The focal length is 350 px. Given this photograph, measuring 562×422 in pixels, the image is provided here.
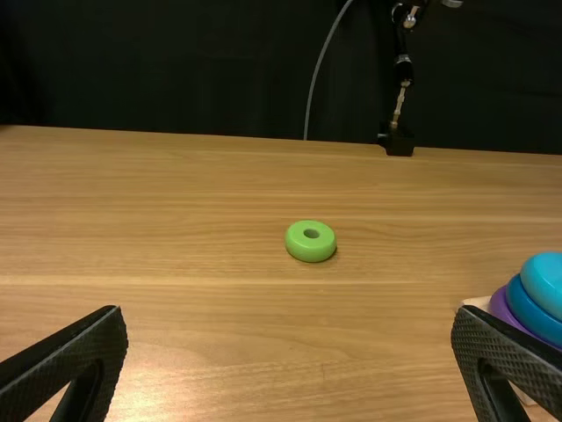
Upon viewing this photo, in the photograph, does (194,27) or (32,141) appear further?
(194,27)

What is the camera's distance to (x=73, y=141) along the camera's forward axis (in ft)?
1.75

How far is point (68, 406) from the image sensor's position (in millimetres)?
63

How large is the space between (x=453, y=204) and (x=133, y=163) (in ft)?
1.48

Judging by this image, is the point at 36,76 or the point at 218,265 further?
the point at 36,76

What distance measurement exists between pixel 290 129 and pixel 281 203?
288mm

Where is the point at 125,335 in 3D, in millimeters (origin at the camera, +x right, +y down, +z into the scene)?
(-38, 30, 82)

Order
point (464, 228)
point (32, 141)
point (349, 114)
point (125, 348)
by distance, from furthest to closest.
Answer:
point (349, 114) → point (32, 141) → point (464, 228) → point (125, 348)

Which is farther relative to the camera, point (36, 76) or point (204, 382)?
point (36, 76)

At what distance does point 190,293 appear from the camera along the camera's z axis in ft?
0.97

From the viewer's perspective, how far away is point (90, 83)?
606 millimetres

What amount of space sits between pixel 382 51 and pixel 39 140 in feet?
1.95

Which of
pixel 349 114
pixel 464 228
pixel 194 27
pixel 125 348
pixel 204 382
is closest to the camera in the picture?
pixel 125 348

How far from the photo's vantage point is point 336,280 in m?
0.32

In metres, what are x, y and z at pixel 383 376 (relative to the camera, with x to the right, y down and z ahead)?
(0.071, 0.121, 0.246)

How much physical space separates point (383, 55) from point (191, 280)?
53.9cm

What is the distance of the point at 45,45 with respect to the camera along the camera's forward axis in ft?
1.87

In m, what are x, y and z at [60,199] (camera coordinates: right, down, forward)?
(-0.262, -0.012, 0.398)

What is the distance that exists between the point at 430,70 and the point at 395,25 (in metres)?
0.19

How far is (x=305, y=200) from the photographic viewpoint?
0.44 metres

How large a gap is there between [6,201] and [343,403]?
412mm

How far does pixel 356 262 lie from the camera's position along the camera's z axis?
0.35 meters

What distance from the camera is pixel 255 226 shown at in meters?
0.39
